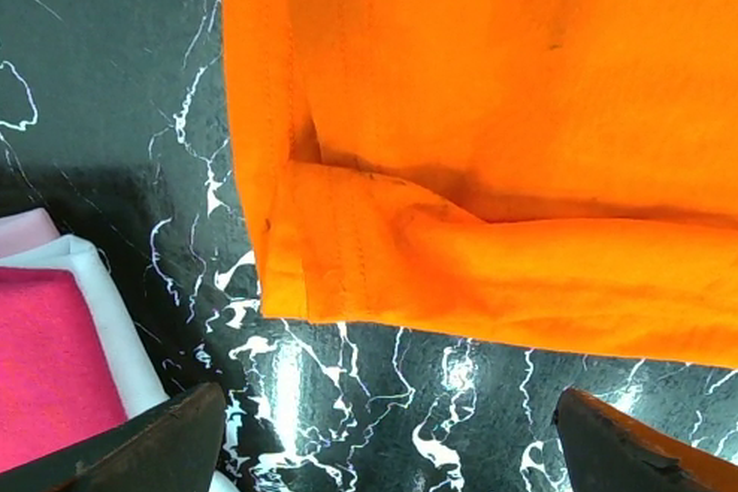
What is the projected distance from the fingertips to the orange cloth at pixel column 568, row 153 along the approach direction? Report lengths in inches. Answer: 2.9 inches.
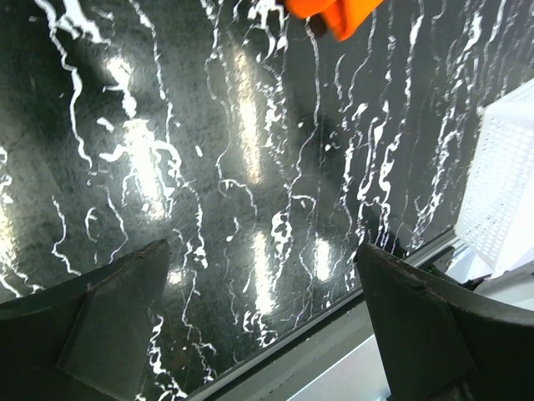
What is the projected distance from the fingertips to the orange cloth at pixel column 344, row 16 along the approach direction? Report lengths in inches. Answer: 6.7 inches.
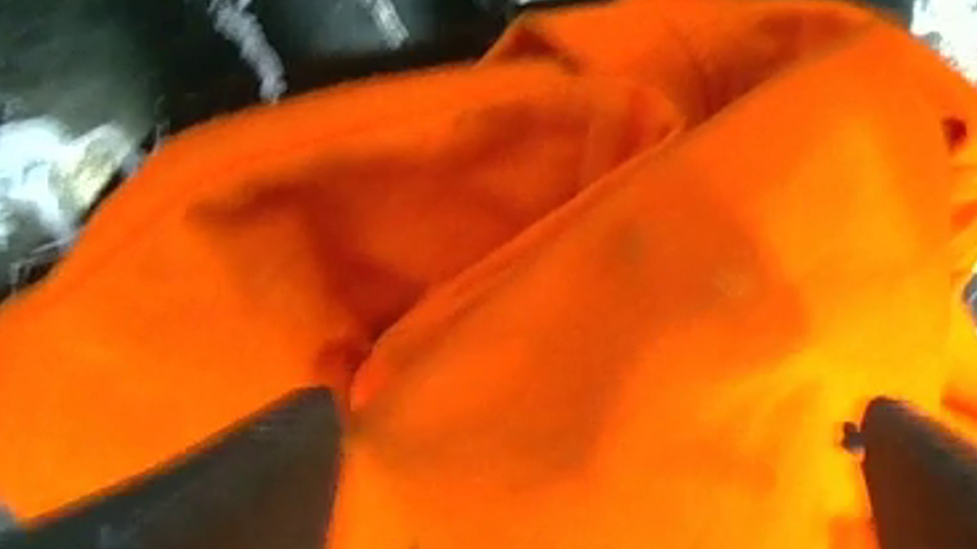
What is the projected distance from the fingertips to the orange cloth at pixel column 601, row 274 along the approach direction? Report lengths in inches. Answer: 0.7 inches.
